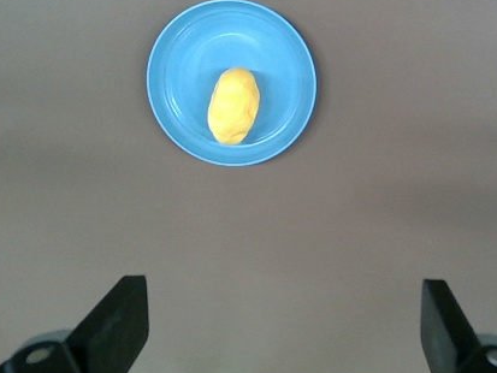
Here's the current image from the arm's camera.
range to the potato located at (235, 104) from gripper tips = 37.2 cm
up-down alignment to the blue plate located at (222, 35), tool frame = up by 11.2 cm
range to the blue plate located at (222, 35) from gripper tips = 43.2 cm
